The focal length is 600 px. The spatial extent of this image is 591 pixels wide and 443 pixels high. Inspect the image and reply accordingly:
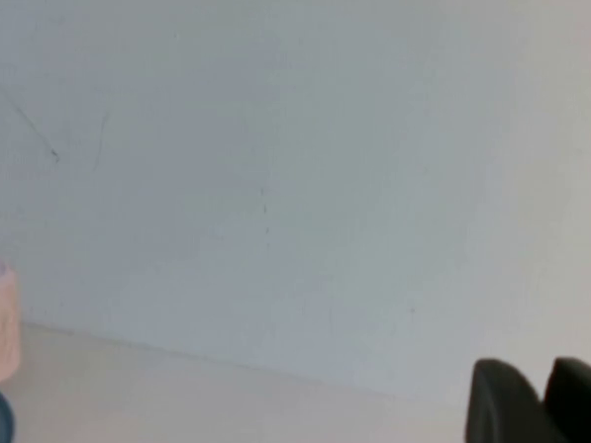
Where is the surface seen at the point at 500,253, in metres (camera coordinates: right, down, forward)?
(0.204, 0.032, 0.600)

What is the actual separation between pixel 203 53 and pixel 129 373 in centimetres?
31.0

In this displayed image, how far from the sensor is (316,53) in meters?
0.527

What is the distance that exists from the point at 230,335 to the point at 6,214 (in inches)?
9.74

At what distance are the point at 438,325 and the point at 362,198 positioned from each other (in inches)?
6.52

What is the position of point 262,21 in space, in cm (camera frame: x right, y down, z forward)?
(-2.8, -17.0, 51.7)

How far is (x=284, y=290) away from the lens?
0.610 metres

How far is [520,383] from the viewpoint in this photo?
0.335ft

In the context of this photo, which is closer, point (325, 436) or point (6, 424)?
point (6, 424)

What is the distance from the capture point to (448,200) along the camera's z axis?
0.578 m

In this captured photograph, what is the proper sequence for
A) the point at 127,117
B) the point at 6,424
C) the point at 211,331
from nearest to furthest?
the point at 6,424
the point at 127,117
the point at 211,331

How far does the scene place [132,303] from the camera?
2.005ft

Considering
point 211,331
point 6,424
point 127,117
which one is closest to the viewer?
point 6,424

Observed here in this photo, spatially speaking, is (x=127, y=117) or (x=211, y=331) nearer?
(x=127, y=117)

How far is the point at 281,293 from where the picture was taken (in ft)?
2.005

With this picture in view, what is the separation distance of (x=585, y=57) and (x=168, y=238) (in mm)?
412

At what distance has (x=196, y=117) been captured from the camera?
0.545 meters

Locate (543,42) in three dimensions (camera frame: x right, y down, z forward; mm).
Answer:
(214, -154, 527)

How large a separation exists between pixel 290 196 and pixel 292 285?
96 mm

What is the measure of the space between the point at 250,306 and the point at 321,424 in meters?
0.137

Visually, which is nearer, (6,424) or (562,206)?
(6,424)

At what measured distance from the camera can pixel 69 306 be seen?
0.611 meters

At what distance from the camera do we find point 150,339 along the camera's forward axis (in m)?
0.628
